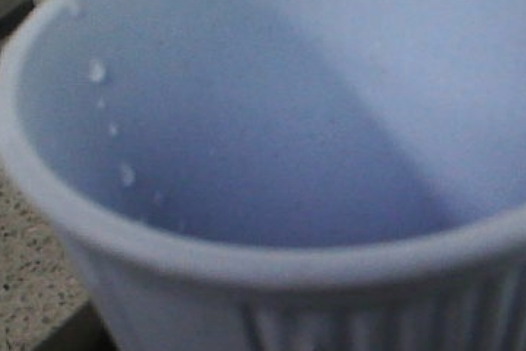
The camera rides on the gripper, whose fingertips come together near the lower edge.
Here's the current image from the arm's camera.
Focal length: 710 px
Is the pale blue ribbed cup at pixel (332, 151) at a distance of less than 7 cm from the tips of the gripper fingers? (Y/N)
Y
